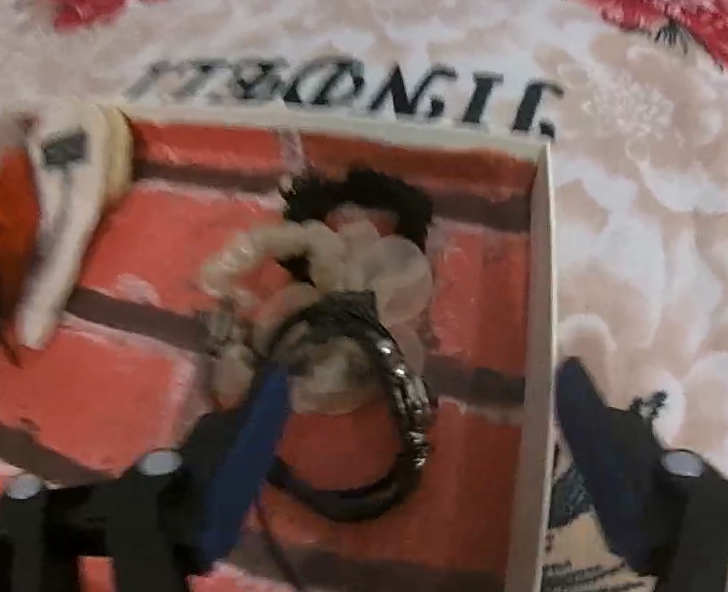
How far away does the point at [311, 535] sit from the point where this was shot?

156 mm

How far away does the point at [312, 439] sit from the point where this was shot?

172 mm

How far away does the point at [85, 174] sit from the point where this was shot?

212 mm

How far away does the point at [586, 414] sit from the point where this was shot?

84 mm

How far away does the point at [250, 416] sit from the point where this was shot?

95 mm

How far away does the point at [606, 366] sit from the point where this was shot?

180 mm

